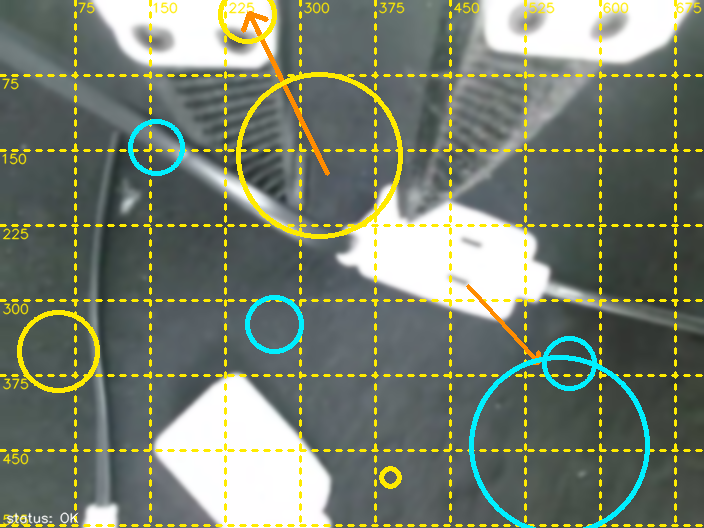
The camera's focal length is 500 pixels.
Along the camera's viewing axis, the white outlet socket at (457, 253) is 151 millimeters out.
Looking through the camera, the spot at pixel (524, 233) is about 156 millimeters away.
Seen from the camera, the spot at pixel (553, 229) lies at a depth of 169 millimeters.
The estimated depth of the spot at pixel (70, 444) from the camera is 169 millimeters.
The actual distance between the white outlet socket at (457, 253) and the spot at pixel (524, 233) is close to 24 millimeters.
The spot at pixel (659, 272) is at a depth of 165 millimeters.
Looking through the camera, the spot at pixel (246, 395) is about 159 millimeters away.
